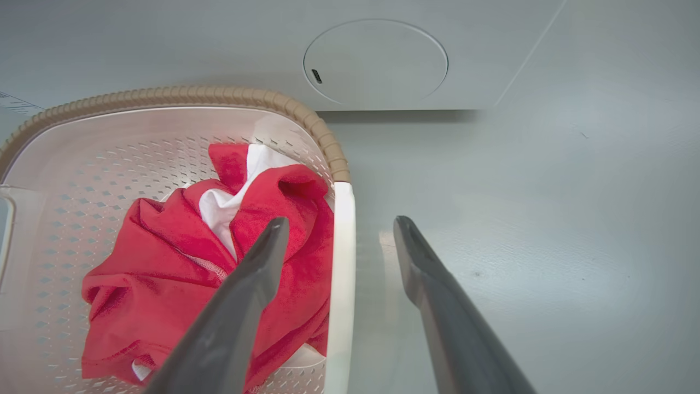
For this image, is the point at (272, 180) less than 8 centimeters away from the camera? No.
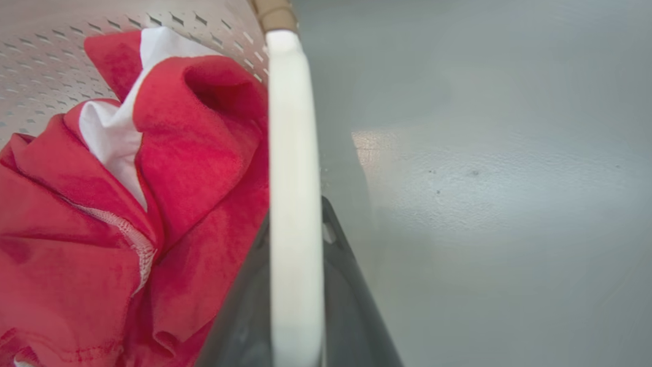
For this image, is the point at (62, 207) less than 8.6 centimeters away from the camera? No.
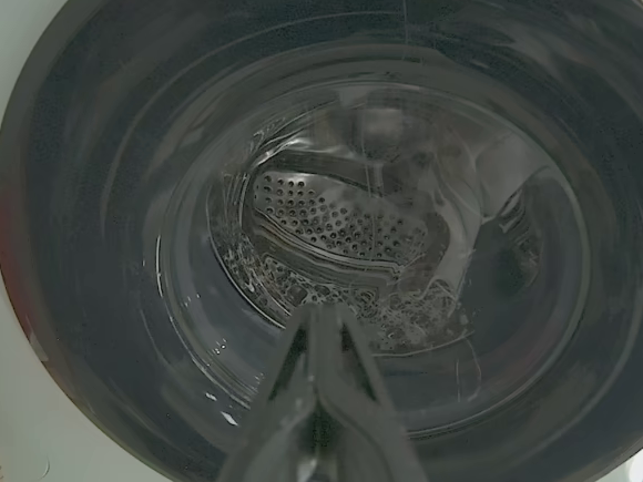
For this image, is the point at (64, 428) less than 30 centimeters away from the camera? No.
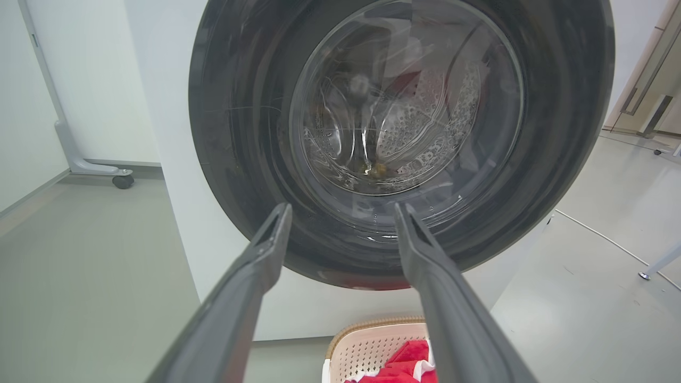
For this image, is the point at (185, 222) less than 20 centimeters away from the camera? No.
